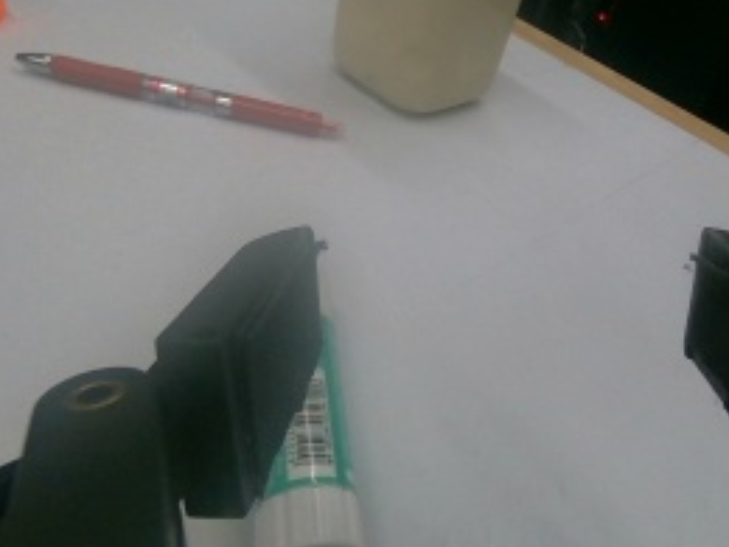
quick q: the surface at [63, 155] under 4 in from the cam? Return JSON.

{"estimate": false}

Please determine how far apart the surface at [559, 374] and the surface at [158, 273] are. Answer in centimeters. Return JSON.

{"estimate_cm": 14.6}

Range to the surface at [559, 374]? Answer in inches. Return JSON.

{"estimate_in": 8.5}

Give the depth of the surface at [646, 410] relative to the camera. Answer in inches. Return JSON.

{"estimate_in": 8.3}

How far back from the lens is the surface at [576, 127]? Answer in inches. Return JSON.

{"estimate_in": 14.9}

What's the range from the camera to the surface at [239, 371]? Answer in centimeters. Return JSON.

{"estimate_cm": 7.4}

